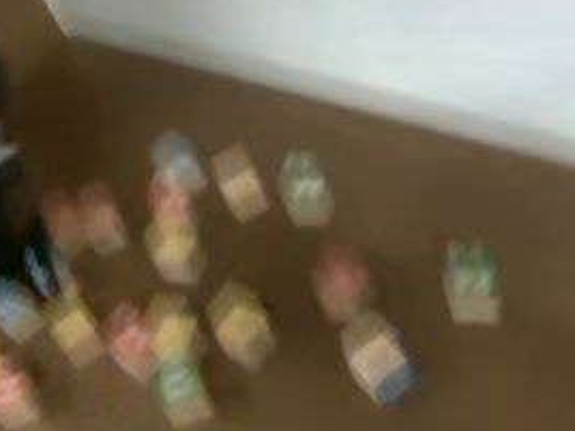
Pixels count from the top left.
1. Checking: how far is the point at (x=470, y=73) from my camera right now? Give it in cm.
60.5
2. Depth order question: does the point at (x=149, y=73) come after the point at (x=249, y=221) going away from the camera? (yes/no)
yes
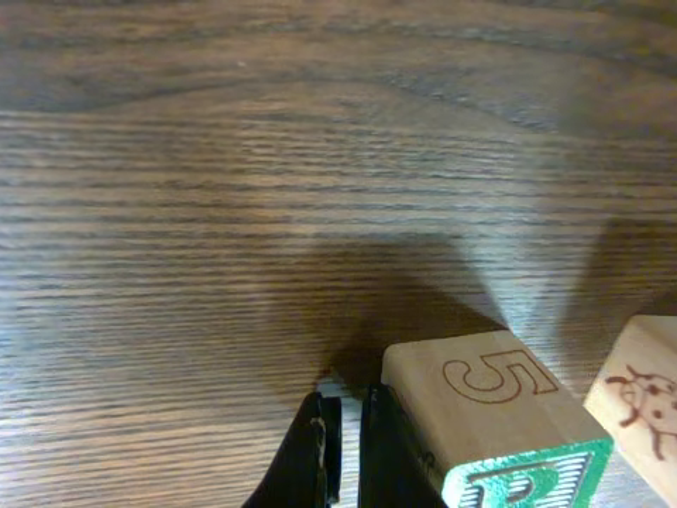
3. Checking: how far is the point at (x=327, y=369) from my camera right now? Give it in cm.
9.5
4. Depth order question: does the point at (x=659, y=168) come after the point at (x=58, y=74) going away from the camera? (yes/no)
yes
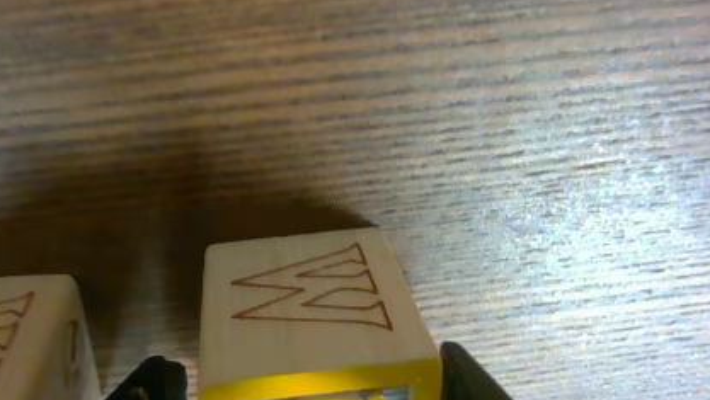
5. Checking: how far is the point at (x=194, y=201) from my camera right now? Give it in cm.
8.6
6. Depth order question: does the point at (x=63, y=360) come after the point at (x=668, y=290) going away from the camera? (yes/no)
no
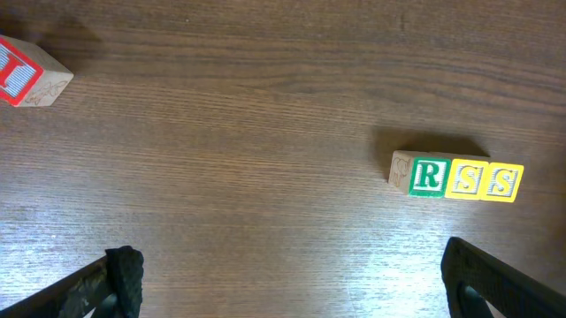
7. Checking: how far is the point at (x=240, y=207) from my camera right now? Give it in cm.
23.0
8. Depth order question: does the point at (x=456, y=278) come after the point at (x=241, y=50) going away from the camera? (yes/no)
no
